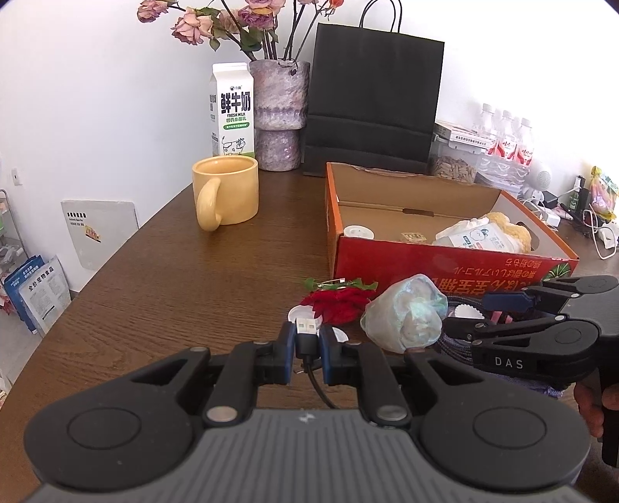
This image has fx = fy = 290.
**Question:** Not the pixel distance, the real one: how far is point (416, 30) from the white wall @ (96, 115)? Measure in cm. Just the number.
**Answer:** 92.5

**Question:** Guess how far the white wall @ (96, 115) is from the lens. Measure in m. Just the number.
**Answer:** 0.649

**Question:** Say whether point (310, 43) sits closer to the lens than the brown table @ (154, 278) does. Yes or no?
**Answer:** no

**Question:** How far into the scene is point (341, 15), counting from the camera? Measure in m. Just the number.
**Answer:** 0.486

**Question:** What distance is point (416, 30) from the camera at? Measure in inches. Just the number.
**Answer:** 19.1

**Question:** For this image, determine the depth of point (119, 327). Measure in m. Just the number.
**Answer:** 0.223

